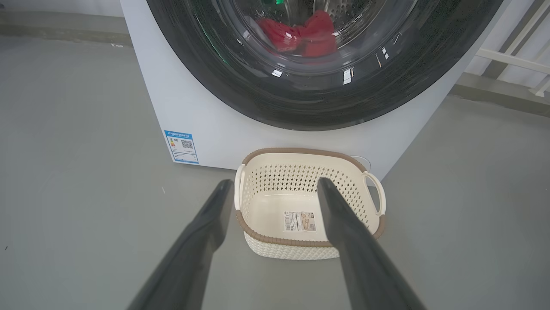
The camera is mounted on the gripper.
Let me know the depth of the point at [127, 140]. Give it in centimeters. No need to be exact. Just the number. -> 66
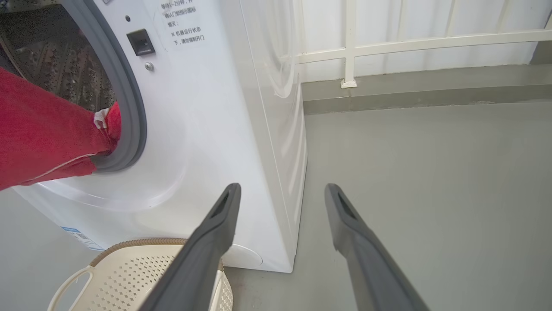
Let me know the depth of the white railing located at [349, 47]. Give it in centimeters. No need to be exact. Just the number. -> 96
